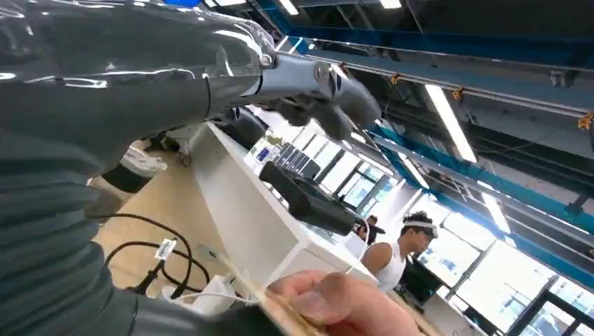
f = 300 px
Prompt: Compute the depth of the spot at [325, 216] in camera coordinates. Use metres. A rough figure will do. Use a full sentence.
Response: In camera coordinates, the spot at [325, 216] has a depth of 0.51 metres.

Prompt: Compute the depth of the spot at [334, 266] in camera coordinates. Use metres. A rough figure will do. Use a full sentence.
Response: In camera coordinates, the spot at [334, 266] has a depth of 0.45 metres.

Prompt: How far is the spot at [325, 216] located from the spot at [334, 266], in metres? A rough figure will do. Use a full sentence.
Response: distance from the spot at [325, 216] to the spot at [334, 266] is roughly 0.09 metres

